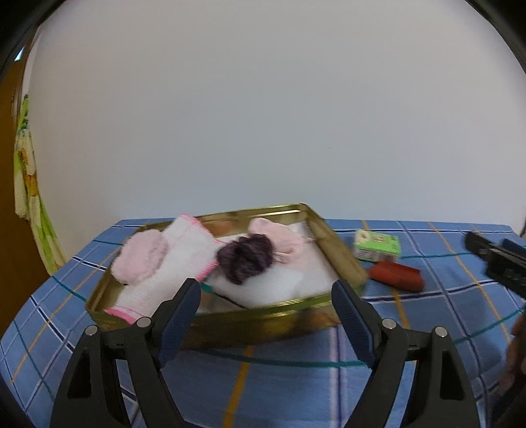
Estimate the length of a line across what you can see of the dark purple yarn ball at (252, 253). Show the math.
Actual span ≈ 5.5 cm
Edge pixels: (221, 271), (272, 243)
Span in pixels = √((272 − 221)² + (271 − 243)²) = 58 px
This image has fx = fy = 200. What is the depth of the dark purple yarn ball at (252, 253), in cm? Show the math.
Depth = focal length × actual span ÷ span in pixels = 200 × 5.5 ÷ 58 = 19.0 cm
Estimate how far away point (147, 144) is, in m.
0.354
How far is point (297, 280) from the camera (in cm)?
18.3
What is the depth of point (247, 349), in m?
0.152
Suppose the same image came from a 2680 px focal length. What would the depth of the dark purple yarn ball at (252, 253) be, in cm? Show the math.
Depth = focal length × actual span ÷ span in pixels = 2680 × 5.5 ÷ 58 = 254.1 cm
